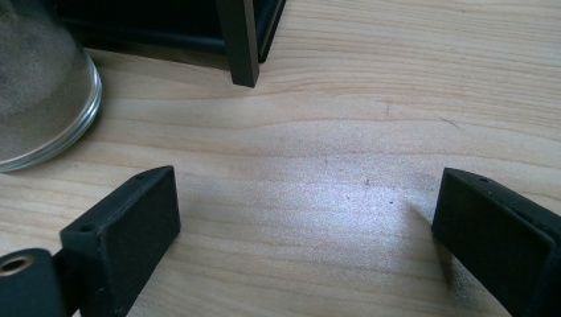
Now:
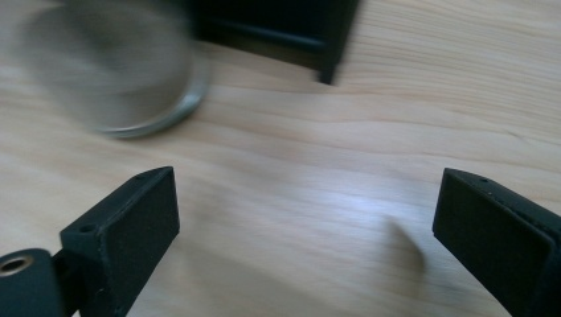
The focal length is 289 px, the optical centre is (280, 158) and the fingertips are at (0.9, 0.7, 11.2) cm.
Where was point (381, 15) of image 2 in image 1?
[305, 4]
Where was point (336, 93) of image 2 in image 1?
[256, 94]
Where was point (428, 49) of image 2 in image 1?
[355, 36]
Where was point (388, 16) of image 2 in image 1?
[312, 5]
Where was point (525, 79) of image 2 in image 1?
[458, 59]
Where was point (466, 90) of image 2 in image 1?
[396, 77]
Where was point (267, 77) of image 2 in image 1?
[177, 84]
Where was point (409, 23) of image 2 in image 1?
[335, 9]
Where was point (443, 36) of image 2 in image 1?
[372, 20]
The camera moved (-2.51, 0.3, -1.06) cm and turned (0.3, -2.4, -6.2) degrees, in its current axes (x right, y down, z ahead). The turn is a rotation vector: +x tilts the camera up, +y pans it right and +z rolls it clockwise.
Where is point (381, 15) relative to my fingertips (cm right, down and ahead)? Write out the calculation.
Same point in image 1: (305, 4)
Lens distortion: small
With the camera's turn undone = (305, 4) rotated by (-0.3, 2.4, 6.2) degrees = (334, 9)
Shift in x = 334 - 381 = -47 px
Pixels from centre = 334 - 280 = 54 px
Depth = (focal length × move right - pixels from centre × move ahead) / shift = (289 × (-2.51) - 54 × (-1.06)) / (-47) = (-725.39 - (-57.24)) / (-47) = -668.15 / (-47) = 14.2 cm
Right of the camera = (x - centre x) × depth / focal length = (381 - 280) × 14.2 / 289 = 5.0 cm
Down from the camera = (y - centre y) × depth / focal length = (15 - 158) × 14.2 / 289 = -7.0 cm
From the fingertips = (right, down, depth) - fingertips = (5.0, -7.0, 14.2) - (0.9, 0.7, 11.2) = (4.1, -7.7, 3.0) cm
Would the fingertips close on that exact spot? no
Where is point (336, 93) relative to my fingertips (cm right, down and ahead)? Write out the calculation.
Same point in image 1: (256, 94)
Lens distortion: small
With the camera's turn undone = (256, 94) rotated by (-0.3, 2.4, 6.2) degrees = (275, 94)
Shift in x = 275 - 336 = -61 px
Pixels from centre = 275 - 280 = -5 px
Depth = (focal length × move right - pixels from centre × move ahead) / shift = (289 × (-2.51) - (-5) × (-1.06)) / (-61) = (-725.39 - 5.3) / (-61) = -730.69 / (-61) = 12.0 cm
Right of the camera = (x - centre x) × depth / focal length = (336 - 280) × 12.0 / 289 = 2.3 cm
Down from the camera = (y - centre y) × depth / focal length = (93 - 158) × 12.0 / 289 = -2.7 cm
From the fingertips = (right, down, depth) - fingertips = (2.3, -2.7, 12.0) - (0.9, 0.7, 11.2) = (1.4, -3.4, 0.8) cm
Would the fingertips close on that exact spot? no
